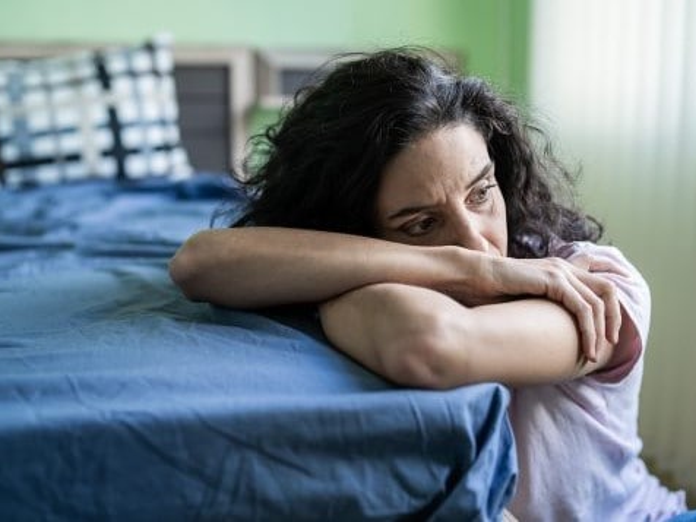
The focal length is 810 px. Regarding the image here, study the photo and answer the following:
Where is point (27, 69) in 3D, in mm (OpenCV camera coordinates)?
(-977, -584, 2516)

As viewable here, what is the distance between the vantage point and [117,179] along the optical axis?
2.53 meters

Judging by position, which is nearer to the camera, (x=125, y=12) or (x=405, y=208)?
(x=405, y=208)

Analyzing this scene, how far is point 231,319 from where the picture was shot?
891 mm

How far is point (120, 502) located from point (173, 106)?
7.18ft

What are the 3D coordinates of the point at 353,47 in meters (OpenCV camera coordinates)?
(0.02, -0.79, 3.01)

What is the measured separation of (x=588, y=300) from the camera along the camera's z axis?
0.76m

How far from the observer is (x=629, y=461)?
2.82 ft

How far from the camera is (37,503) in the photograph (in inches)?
23.7

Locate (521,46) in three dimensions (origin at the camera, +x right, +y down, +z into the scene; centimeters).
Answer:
(66, -82, 308)

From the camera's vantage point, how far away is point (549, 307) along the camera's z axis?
74cm

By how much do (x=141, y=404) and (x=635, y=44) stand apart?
183 cm

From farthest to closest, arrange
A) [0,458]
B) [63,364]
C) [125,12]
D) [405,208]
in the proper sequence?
[125,12] > [405,208] > [63,364] > [0,458]

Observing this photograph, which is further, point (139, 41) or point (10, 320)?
point (139, 41)

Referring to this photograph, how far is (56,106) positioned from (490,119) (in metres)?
1.84

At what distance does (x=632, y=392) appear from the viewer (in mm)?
850

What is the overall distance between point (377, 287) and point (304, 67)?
236 centimetres

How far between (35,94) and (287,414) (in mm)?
2145

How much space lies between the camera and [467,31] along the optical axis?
10.2ft

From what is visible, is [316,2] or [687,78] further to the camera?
[316,2]

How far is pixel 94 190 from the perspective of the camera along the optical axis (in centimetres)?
234

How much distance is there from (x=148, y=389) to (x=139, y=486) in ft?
0.28

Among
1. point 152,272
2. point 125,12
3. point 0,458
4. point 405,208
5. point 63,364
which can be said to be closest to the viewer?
point 0,458
